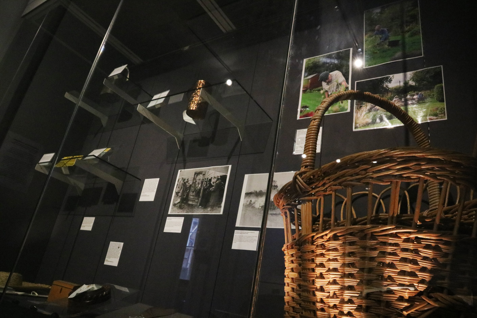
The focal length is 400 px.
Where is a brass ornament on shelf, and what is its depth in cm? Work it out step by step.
Pixel: (197, 101)
Endpoints: (195, 119), (200, 80)
Span in pixels = √((200 − 195)² + (119 − 80)²) = 39 px
Physical span ≈ 21.0 cm
Depth = focal length × physical span ÷ span in pixels = 400 × 21.0 ÷ 39 = 215.4 cm
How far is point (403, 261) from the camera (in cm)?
134.0
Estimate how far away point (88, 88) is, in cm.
288.5
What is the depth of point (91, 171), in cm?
240.3
